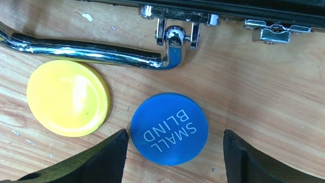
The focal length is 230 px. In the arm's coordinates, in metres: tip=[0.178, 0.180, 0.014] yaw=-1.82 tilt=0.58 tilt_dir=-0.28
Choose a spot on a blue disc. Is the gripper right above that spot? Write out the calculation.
Blue disc: at (169, 128)
Spot straight below the gripper: (176, 135)
Gap right in the picture ≈ -0.005 m
Gap up in the picture ≈ 0.007 m
Picture right, in the arm's axes = (cos(yaw), sin(yaw)) = (cos(-1.82), sin(-1.82)) = (-0.247, -0.969)
Picture up, in the arm's axes = (-sin(yaw), cos(yaw)) = (0.969, -0.247)
Move = gap right × picture right + gap up × picture up = -0.005 × (-0.247, -0.969) + 0.007 × (0.969, -0.247) = (0.008, 0.003) m
New position = tip + move = (0.178, 0.180) + (0.008, 0.003) = (0.186, 0.183) m
Length of the move = √(0.008² + 0.003²) = 0.009 m
Lined up (within 0.02 m)? 0.009 < 0.02, so yes
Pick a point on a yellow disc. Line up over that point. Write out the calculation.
Yellow disc: at (68, 97)
Spot straight below the gripper: (176, 135)
Gap right in the picture ≈ -0.067 m
Gap up in the picture ≈ 0.026 m
Picture right, in the arm's axes = (cos(yaw), sin(yaw)) = (cos(-1.82), sin(-1.82)) = (-0.247, -0.969)
Picture up, in the arm's axes = (-sin(yaw), cos(yaw)) = (0.969, -0.247)
Move = gap right × picture right + gap up × picture up = -0.067 × (-0.247, -0.969) + 0.026 × (0.969, -0.247) = (0.042, 0.059) m
New position = tip + move = (0.178, 0.180) + (0.042, 0.059) = (0.220, 0.239) m
Length of the move = √(0.042² + 0.059²) = 0.072 m
Lined up to begin with (within 0.02 m)? 0.072 ≥ 0.02, so no
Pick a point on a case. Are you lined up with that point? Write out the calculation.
Case: at (280, 1)
Spot straight below the gripper: (176, 135)
Gap right in the picture ≈ 0.044 m
Gap up in the picture ≈ 0.076 m
Picture right, in the arm's axes = (cos(yaw), sin(yaw)) = (cos(-1.82), sin(-1.82)) = (-0.247, -0.969)
Picture up, in the arm's axes = (-sin(yaw), cos(yaw)) = (0.969, -0.247)
Move = gap right × picture right + gap up × picture up = 0.044 × (-0.247, -0.969) + 0.076 × (0.969, -0.247) = (0.063, -0.061) m
New position = tip + move = (0.178, 0.180) + (0.063, -0.061) = (0.241, 0.119) m
Length of the move = √(0.063² + (-0.061)²) = 0.088 m
Lined up (within 0.02 m)? 0.088 ≥ 0.02, so no
